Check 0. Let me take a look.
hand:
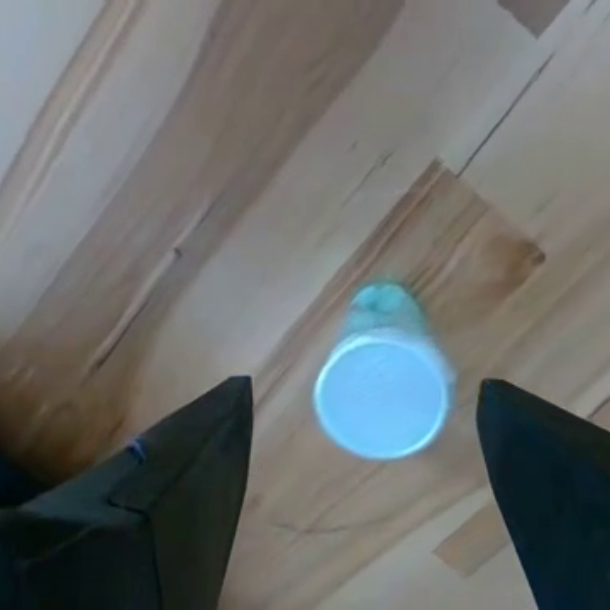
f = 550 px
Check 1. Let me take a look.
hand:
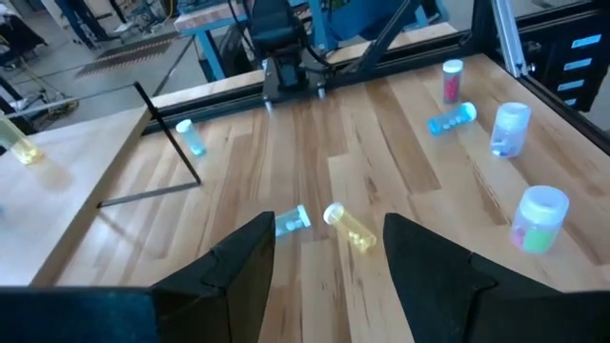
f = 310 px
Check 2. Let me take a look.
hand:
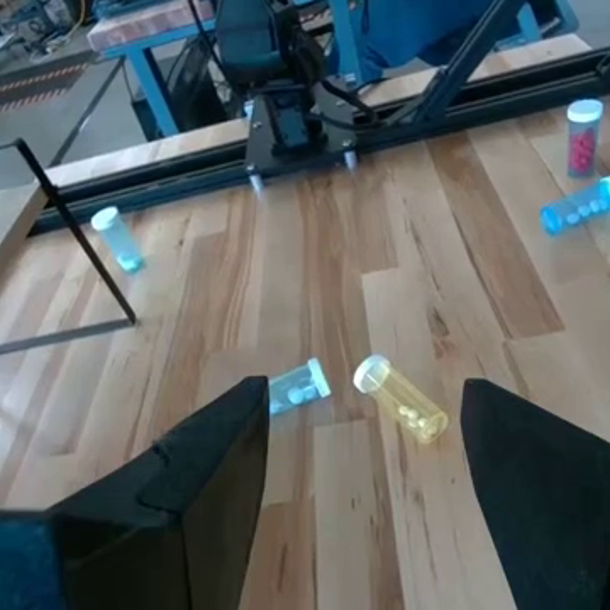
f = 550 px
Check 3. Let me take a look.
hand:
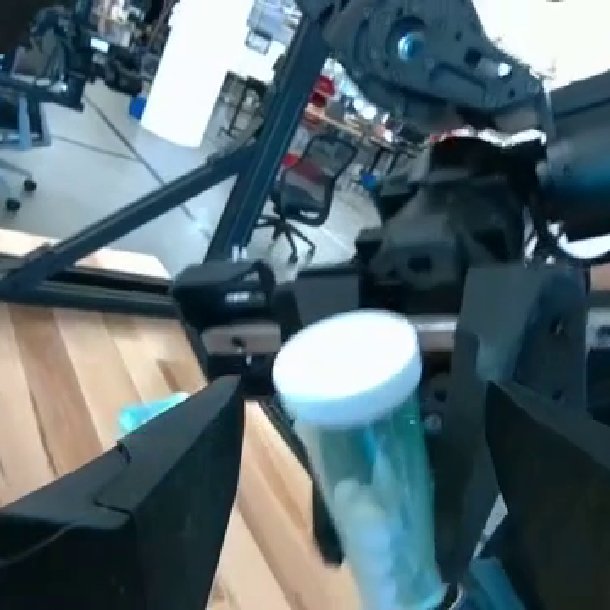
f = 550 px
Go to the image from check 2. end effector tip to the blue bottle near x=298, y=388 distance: 266 mm
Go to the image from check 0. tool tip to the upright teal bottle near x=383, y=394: 3 mm
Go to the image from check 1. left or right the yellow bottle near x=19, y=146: left
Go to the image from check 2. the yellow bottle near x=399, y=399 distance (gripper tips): 241 mm
